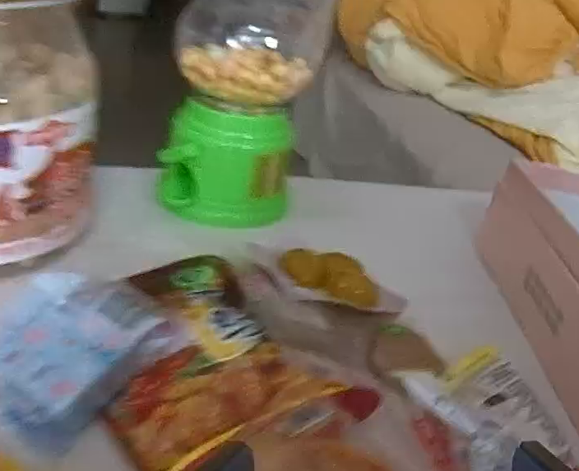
- Say the depth of the spot at (314, 44). Give it in meters. Digits only.
= 0.358
- I'd like the distance from the camera to the spot at (381, 345). Give it in meters. Digits only.
= 0.267
- Looking at this photo, what's the depth of the spot at (69, 307) (meters)? Digits only.
= 0.236
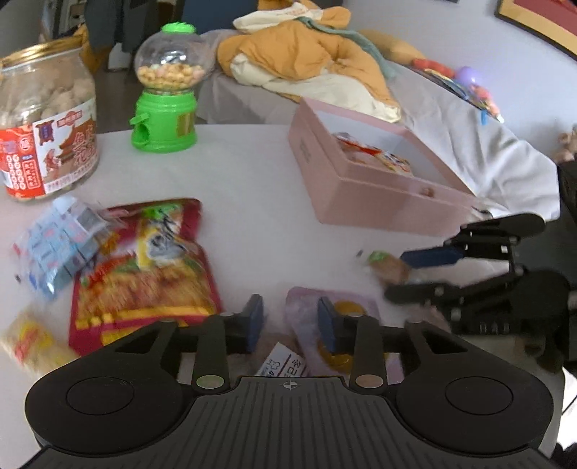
- Say the depth of the spot at (293, 302). Give it in meters. Digits only.
= 0.176
- I'd like the distance from the camera to the spot at (360, 292). Give it in meters. Digits only.
= 0.201
- Looking at this photo, what's the depth of the spot at (315, 301) (meters)? Digits only.
= 0.181
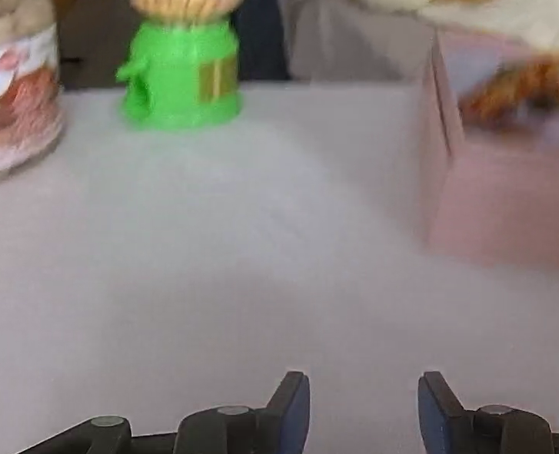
- Say the depth of the spot at (429, 333). Give it in meters. Digits only.
= 0.233
- I'd like the distance from the camera to the spot at (187, 324). Give it in meters. Digits only.
= 0.231
- Looking at this photo, what's the depth of the spot at (528, 289) (meters)? Digits only.
= 0.261
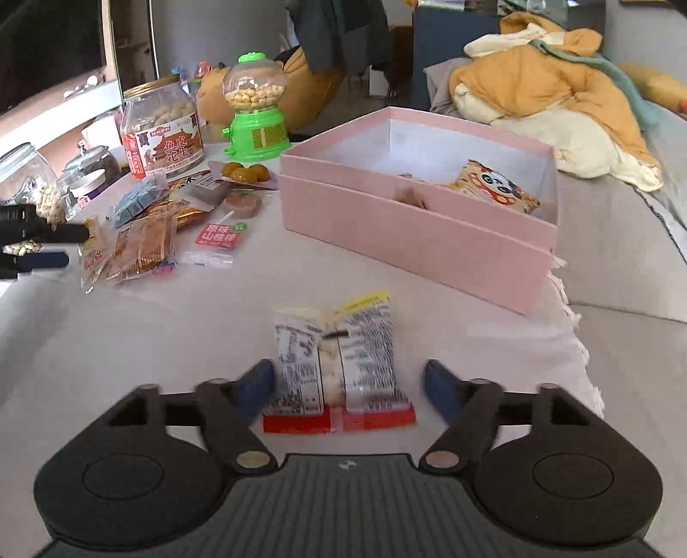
- Say the depth of the spot at (240, 248). Give it in meters. Digits only.
= 0.244
- I'd like the distance from the camera to the spot at (527, 275). Give it in meters. Digits only.
= 0.171
- Looking at this photo, what's the depth of the spot at (140, 178) (meters)? Digits only.
= 0.365
